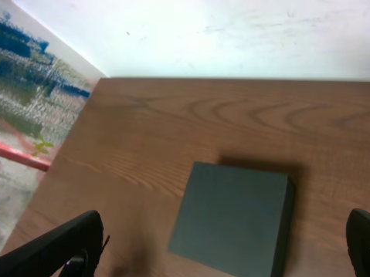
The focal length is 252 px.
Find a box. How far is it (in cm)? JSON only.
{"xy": [223, 251], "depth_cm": 42.8}
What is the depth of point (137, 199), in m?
0.666
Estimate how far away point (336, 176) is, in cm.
48.0
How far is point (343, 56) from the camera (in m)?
0.534
